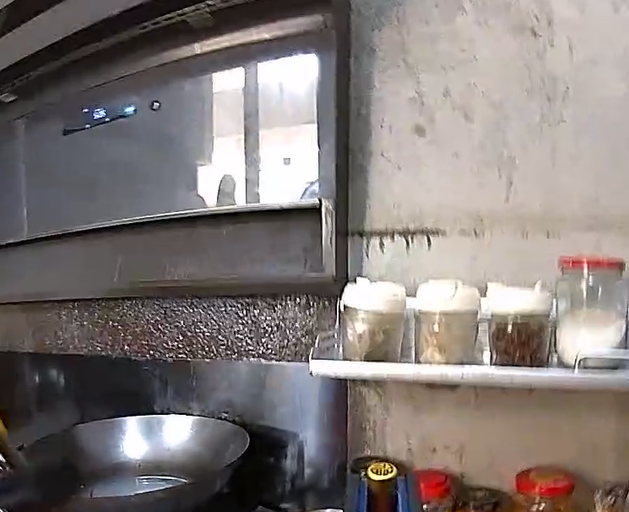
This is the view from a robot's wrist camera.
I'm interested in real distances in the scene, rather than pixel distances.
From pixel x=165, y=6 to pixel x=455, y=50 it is 440 millimeters.
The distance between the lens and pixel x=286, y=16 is 726 millimeters.
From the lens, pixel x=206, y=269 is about 818 millimeters away.
